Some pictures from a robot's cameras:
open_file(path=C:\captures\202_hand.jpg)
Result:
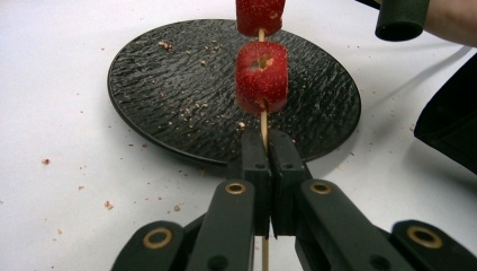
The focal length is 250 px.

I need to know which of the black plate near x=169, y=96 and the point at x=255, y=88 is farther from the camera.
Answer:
the black plate near x=169, y=96
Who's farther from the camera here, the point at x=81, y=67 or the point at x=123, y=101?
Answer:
the point at x=81, y=67
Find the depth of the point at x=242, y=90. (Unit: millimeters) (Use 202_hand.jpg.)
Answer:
95mm
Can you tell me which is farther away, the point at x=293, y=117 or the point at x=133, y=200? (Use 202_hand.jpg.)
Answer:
the point at x=293, y=117
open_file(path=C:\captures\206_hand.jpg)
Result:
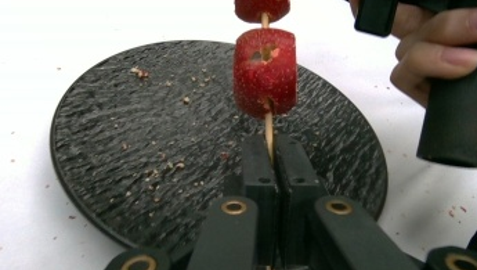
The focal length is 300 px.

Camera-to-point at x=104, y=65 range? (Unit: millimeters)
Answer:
214mm
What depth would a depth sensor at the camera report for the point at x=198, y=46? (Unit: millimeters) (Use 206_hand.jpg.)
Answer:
264mm
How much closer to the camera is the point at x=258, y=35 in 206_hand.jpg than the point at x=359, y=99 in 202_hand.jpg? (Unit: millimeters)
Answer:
109mm
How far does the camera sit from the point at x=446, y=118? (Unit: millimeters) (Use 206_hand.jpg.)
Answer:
121mm
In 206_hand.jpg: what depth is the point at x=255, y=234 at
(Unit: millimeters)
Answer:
62mm
